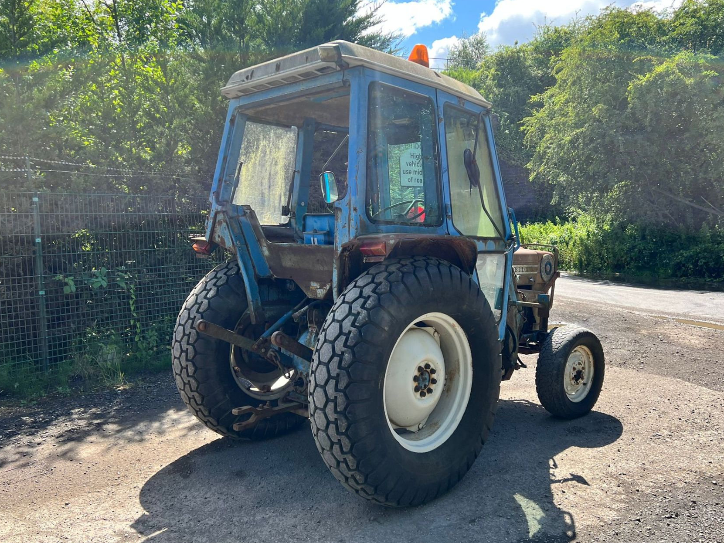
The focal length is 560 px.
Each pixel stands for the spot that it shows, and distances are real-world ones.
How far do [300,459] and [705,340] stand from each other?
6409 mm

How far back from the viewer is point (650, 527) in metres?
2.97

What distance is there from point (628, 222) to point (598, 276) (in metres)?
2.36

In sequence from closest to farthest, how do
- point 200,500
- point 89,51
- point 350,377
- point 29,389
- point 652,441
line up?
point 350,377
point 200,500
point 652,441
point 29,389
point 89,51

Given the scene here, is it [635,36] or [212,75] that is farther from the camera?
[635,36]

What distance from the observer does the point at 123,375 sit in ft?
20.9

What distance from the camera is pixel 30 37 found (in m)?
8.24

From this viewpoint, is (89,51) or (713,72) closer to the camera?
(89,51)

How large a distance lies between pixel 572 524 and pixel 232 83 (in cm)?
344

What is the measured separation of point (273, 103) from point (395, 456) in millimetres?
2451

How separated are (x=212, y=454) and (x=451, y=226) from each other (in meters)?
2.35

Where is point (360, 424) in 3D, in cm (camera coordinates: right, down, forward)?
(-1, 77, 283)

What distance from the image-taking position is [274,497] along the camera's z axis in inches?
134

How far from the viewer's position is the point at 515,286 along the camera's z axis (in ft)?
16.4

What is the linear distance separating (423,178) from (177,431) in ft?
9.70

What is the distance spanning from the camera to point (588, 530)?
2.95 meters

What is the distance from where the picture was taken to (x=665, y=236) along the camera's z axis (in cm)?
1842

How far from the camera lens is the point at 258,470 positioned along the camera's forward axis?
12.4ft

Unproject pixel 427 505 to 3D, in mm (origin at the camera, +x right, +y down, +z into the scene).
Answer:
(378, 1336, 3227)

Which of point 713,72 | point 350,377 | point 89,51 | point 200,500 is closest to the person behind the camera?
point 350,377

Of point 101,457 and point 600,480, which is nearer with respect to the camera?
point 600,480

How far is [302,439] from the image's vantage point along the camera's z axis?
4.30m

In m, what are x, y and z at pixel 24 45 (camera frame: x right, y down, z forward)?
(-4.82, -3.24, 8.13)
